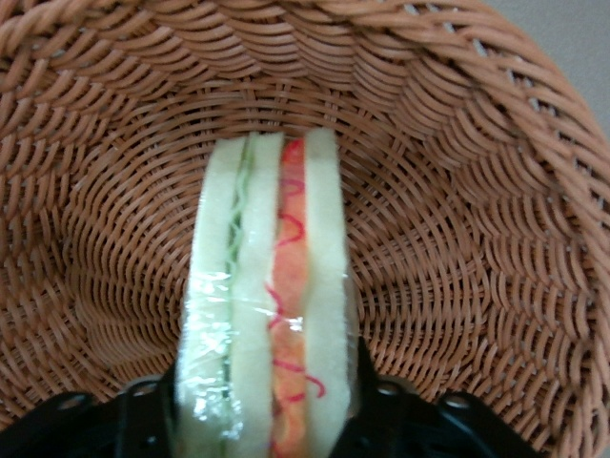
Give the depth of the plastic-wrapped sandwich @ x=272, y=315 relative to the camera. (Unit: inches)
I'd say 4.4 inches.
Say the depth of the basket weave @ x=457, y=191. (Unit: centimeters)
It's about 15.6 centimeters away.
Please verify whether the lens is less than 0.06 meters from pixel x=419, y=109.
no
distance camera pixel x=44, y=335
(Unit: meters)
Close to 0.197 meters.
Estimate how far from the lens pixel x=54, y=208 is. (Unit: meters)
Close to 0.179 meters.
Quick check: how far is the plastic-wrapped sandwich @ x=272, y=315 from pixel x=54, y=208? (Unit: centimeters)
About 13.6 centimeters, straight-line.
